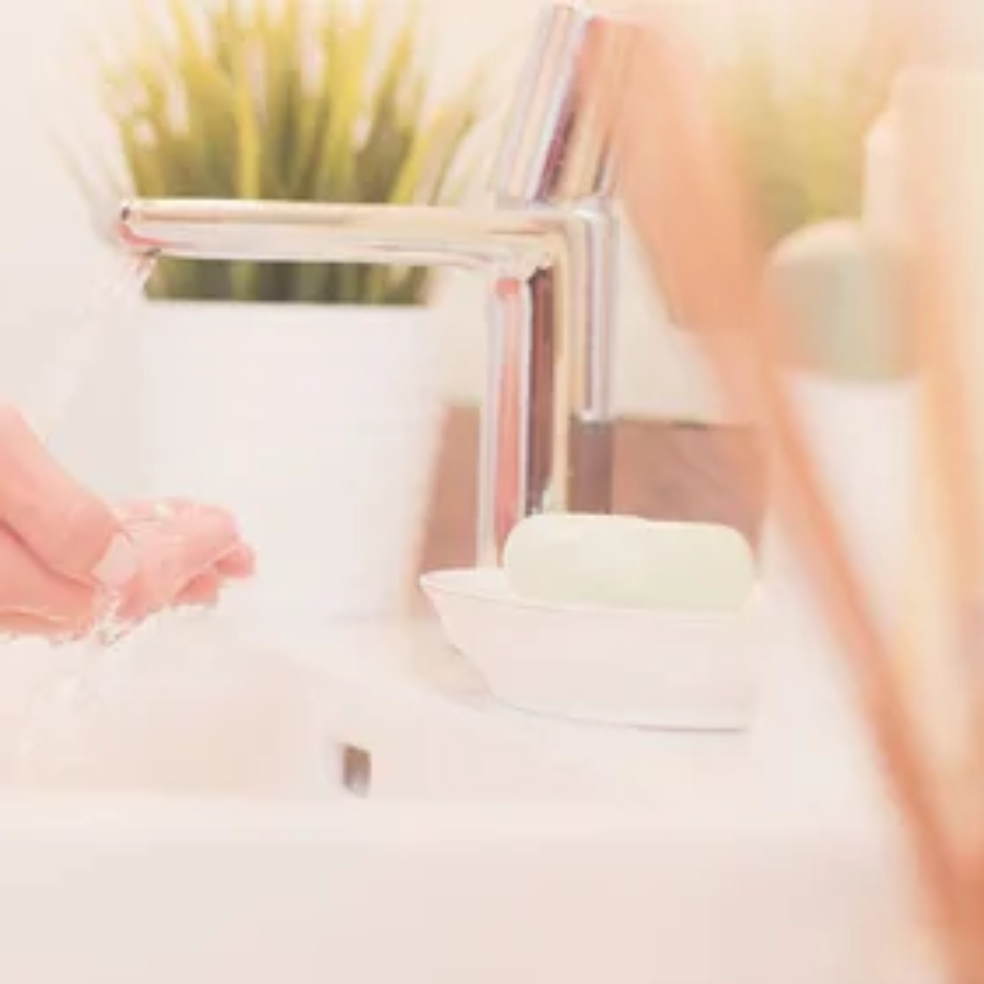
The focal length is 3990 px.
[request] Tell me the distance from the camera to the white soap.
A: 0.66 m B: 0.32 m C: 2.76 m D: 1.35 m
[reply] D: 1.35 m
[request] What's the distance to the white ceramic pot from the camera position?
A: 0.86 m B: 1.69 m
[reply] B: 1.69 m
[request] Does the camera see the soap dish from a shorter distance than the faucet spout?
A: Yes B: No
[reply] A: Yes
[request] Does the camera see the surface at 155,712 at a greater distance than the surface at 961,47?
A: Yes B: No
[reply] A: Yes
